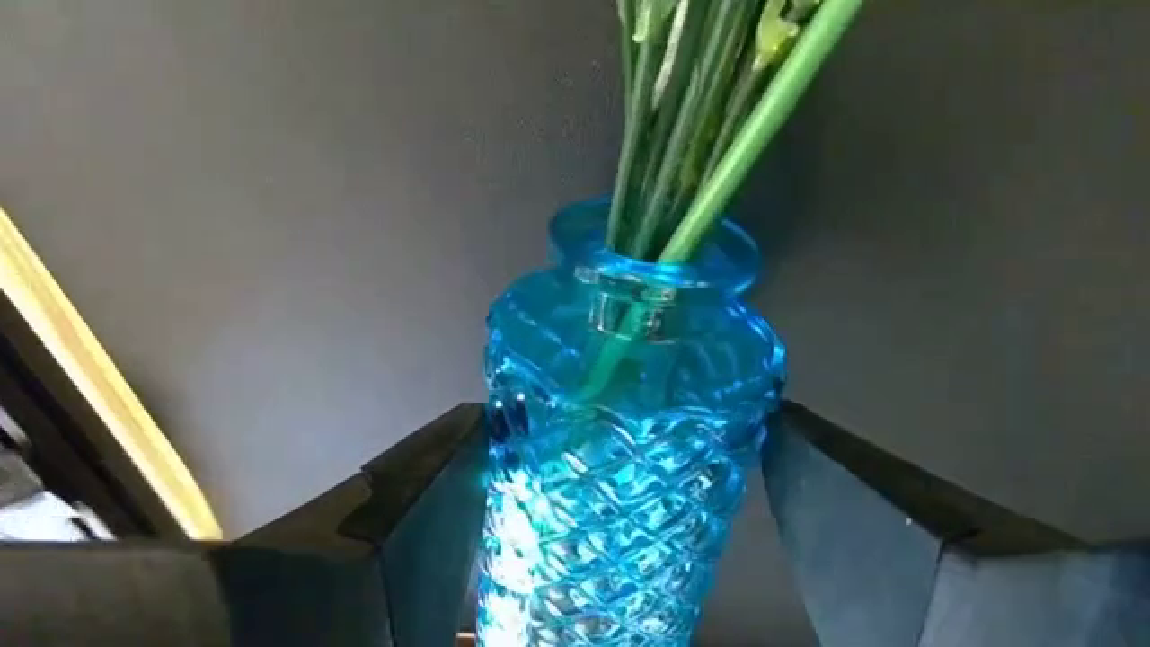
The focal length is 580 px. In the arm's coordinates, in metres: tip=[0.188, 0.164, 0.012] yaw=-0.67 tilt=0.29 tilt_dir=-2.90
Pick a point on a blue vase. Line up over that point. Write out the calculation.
Blue vase: at (636, 360)
Spot straight below the gripper: (632, 429)
Offset right in the picture ≈ 0.001 m
Offset up in the picture ≈ 0.026 m
Picture right, in the arm's axes = (cos(yaw), sin(yaw)) = (cos(-0.67), sin(-0.67)) = (0.784, -0.621)
Picture up, in the arm's axes = (-sin(yaw), cos(yaw)) = (0.621, 0.784)
Move = offset right × picture right + offset up × picture up = 0.001 × (0.784, -0.621) + 0.026 × (0.621, 0.784) = (0.017, 0.020) m
New position = tip + move = (0.188, 0.164) + (0.017, 0.020) = (0.205, 0.184) m
Distance to move = √(0.017² + 0.020²) = 0.026 m
Lined up already (within 0.02 m)? 0.026 ≥ 0.02, so no
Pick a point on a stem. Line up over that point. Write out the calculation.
Stem: at (696, 221)
Spot straight below the gripper: (632, 429)
Offset right in the picture ≈ 0.007 m
Offset up in the picture ≈ 0.045 m
Picture right, in the arm's axes = (cos(yaw), sin(yaw)) = (cos(-0.67), sin(-0.67)) = (0.784, -0.621)
Picture up, in the arm's axes = (-sin(yaw), cos(yaw)) = (0.621, 0.784)
Move = offset right × picture right + offset up × picture up = 0.007 × (0.784, -0.621) + 0.045 × (0.621, 0.784) = (0.033, 0.031) m
New position = tip + move = (0.188, 0.164) + (0.033, 0.031) = (0.221, 0.195) m
Distance to move = √(0.033² + 0.031²) = 0.045 m
Lined up already (within 0.02 m)? 0.045 ≥ 0.02, so no
